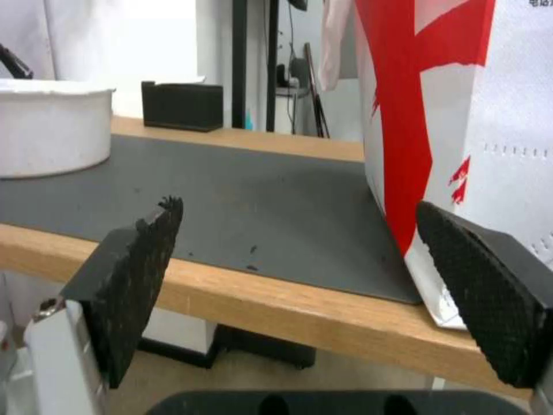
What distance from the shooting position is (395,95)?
0.23 m

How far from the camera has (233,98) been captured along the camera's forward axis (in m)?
1.02

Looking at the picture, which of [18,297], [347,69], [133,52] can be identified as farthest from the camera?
[347,69]

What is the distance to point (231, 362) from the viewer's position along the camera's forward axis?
3.916 ft

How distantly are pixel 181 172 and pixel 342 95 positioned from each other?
2.65m

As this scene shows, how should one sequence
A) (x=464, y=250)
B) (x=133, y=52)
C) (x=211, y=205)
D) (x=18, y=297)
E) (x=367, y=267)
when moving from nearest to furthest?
(x=464, y=250)
(x=367, y=267)
(x=211, y=205)
(x=133, y=52)
(x=18, y=297)

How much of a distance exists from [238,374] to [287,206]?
0.94 m

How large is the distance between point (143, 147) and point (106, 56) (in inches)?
20.71

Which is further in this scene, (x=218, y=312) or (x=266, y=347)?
(x=266, y=347)

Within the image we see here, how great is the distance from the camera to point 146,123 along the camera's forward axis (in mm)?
815

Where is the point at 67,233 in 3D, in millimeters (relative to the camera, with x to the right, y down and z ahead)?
(-225, 21, 296)

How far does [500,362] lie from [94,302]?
0.11 metres

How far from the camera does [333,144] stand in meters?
0.75

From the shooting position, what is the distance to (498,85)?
17.1cm

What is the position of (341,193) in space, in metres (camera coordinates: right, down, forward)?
(0.097, -0.016, 0.435)

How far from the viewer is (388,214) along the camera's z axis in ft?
0.86

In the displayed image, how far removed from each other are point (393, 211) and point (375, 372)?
1.12 metres

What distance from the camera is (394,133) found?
23.5 centimetres

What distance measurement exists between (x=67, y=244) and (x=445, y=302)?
13.70 inches

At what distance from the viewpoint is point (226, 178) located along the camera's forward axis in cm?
46.2

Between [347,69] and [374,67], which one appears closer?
[374,67]

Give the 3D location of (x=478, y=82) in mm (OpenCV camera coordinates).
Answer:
(122, -57, 171)

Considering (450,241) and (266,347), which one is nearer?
(450,241)
